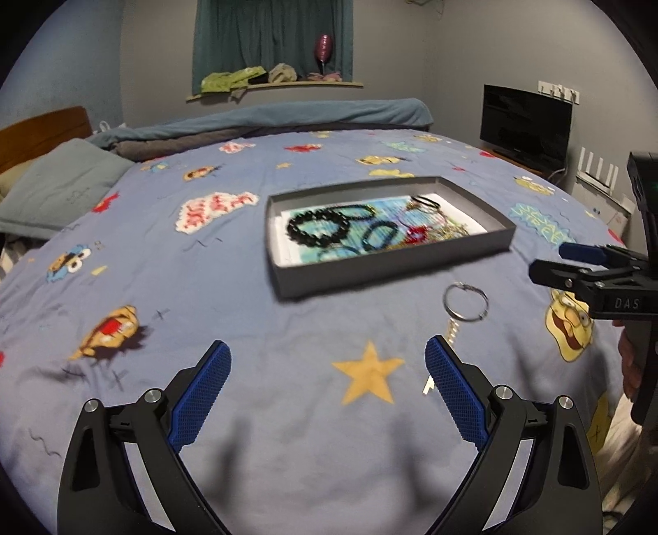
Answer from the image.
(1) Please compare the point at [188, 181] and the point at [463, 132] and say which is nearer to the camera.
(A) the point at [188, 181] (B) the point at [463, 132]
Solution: (A)
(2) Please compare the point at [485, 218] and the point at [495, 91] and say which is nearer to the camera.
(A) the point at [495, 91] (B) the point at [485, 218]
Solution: (B)
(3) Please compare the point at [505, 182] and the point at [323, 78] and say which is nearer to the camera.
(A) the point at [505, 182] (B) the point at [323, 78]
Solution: (A)
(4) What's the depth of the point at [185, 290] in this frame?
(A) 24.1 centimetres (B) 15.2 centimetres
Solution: (A)
